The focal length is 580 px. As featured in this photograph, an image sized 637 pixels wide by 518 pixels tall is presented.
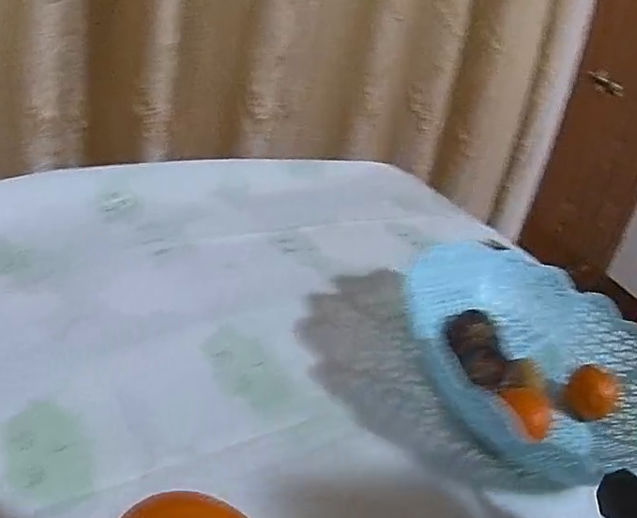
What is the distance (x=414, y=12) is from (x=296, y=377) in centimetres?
77.9

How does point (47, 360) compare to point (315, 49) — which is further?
point (315, 49)

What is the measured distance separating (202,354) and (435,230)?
0.333 metres

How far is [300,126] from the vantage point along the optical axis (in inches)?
37.61

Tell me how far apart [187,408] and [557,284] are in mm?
303

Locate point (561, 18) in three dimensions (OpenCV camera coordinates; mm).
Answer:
(500, -502, 1019)

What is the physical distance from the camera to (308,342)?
1.173ft

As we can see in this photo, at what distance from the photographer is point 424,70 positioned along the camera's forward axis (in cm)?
96.4

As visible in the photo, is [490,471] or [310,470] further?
[490,471]

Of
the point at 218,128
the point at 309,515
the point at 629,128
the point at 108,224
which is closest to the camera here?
the point at 309,515

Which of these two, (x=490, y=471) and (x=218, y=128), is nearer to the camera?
(x=490, y=471)

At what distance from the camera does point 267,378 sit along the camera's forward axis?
31.8 cm

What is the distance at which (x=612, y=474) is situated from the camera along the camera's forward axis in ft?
0.586

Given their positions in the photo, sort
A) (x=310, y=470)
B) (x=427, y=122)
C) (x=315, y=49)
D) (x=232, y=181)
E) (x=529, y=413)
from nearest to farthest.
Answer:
(x=310, y=470) < (x=529, y=413) < (x=232, y=181) < (x=315, y=49) < (x=427, y=122)

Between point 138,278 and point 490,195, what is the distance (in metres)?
0.935

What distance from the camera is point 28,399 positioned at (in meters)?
0.258

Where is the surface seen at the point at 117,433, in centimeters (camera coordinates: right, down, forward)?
(-9.6, 8.2, 25.5)

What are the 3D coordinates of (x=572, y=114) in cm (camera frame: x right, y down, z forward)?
(77.2, -46.9, 159.5)

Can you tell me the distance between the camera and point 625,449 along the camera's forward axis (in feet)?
1.068

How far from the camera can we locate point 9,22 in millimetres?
518

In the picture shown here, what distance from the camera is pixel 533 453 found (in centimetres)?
26.0

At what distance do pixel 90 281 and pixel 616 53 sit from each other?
5.972 ft

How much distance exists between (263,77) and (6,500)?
645mm
